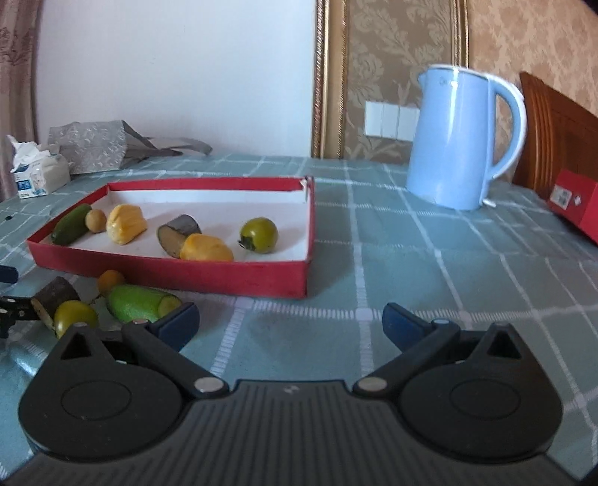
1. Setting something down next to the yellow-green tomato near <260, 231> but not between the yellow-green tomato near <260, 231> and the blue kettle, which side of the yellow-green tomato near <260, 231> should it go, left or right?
Left
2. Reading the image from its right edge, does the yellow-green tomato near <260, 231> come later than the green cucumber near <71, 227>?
No
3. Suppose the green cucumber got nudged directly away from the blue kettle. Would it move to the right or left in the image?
Left
